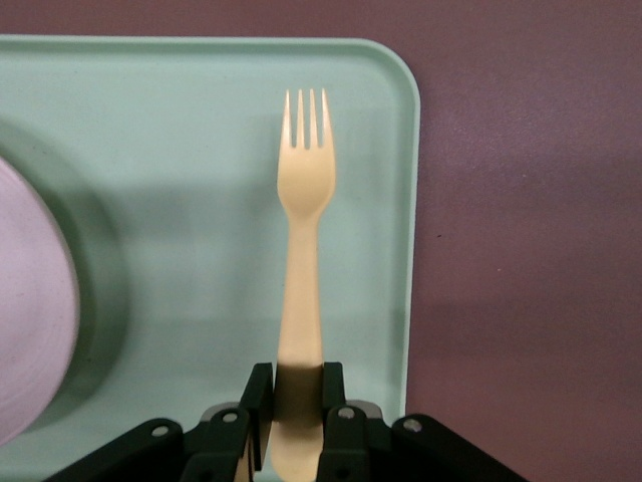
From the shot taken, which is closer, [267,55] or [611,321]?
[267,55]

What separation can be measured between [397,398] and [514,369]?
0.239 ft

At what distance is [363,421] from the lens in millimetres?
115

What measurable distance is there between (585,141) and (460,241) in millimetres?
86

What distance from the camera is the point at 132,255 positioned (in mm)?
224

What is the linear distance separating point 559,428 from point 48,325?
316 millimetres

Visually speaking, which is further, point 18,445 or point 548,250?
point 18,445

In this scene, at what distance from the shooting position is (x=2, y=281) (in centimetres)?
22.4

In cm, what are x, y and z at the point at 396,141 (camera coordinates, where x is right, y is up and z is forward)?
(4.0, 5.5, 21.0)

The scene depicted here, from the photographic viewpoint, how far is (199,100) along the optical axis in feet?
0.685

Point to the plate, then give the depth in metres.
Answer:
[30, 301], 0.225 metres

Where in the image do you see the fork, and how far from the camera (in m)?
[303,231], 0.156 m

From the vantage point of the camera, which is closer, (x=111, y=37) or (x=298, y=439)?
(x=298, y=439)

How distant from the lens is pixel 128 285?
0.227 meters

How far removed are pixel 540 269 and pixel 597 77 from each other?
107mm

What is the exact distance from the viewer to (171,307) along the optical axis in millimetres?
229

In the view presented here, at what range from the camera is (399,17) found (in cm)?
20.2

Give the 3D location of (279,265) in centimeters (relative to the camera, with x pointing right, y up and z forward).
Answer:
(-2.5, -1.3, 22.3)

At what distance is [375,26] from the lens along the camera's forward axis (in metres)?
0.203
